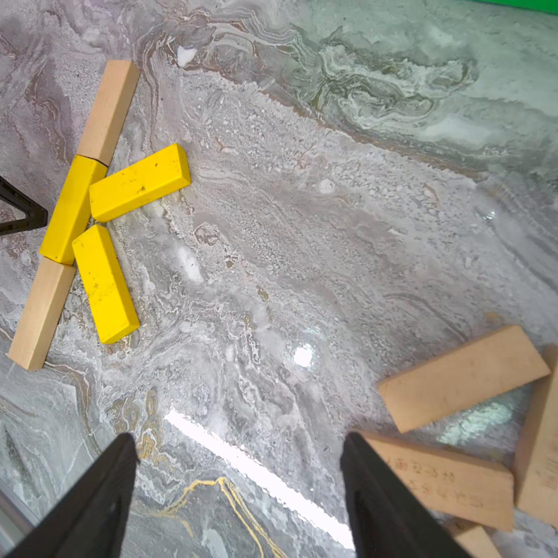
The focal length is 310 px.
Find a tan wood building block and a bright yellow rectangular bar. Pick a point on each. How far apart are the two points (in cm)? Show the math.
Tan wood building block: pixel (496, 363), depth ~ 15.7 cm
Bright yellow rectangular bar: pixel (158, 175), depth ~ 25.0 cm
Gap in the image plane ~ 22.4 cm
Depth gap = 25.0 - 15.7 = 9.3 cm
Distance = sqrt(gap in the image plane**2 + depth gap**2) = sqrt(22.4**2 + 9.3**2) = 24.3 cm
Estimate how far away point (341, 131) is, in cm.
21.9
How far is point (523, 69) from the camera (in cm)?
18.6
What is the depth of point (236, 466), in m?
0.209
